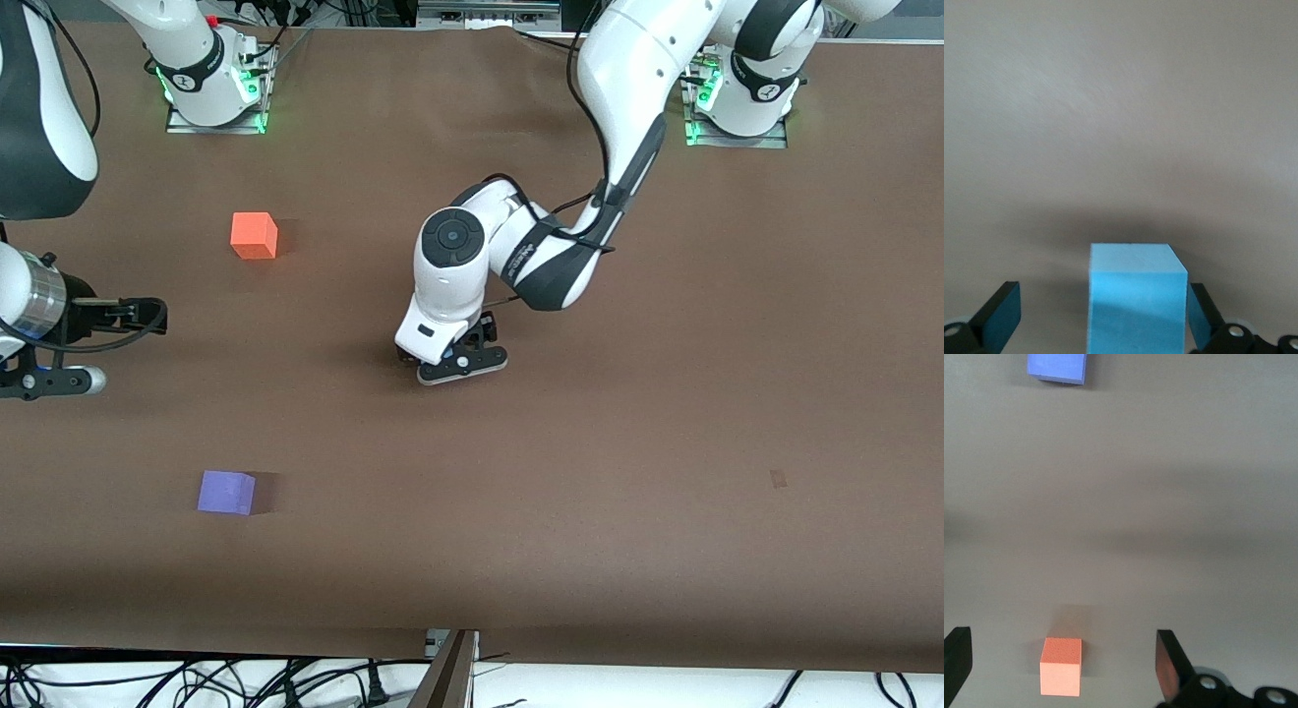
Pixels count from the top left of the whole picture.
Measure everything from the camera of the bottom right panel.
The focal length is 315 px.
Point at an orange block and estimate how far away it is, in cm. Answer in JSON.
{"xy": [1061, 667], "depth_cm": 47.0}
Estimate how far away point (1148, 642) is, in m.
0.52
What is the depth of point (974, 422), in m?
0.41
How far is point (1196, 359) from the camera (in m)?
0.38
